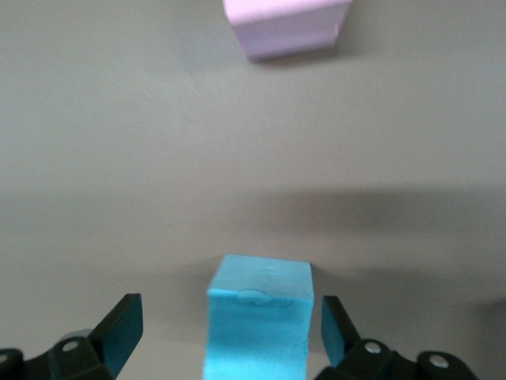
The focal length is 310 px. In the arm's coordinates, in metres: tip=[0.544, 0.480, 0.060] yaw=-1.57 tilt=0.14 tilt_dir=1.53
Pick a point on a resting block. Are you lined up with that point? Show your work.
Resting block: at (261, 297)
Going straight down, the gripper lands at: (238, 294)
Gap right in the image ≈ 0.013 m
Gap up in the image ≈ -0.001 m
Image right, in the arm's axes = (cos(yaw), sin(yaw)) = (cos(-1.57), sin(-1.57)) = (0.001, -1.000)
Image up, in the arm's axes = (-sin(yaw), cos(yaw)) = (1.000, 0.001)
Move = gap right * image right + gap up * image up = 0.013 * (0.001, -1.000) + (-0.001) * (1.000, 0.001) = (-0.001, -0.013) m
New position = tip + move = (0.544, 0.480) + (-0.001, -0.013) = (0.543, 0.467) m
Length of the move = sqrt((-0.001)^2 + (-0.013)^2) = 0.013 m
Lined up (within 0.02 m)? 0.013 < 0.02, so yes
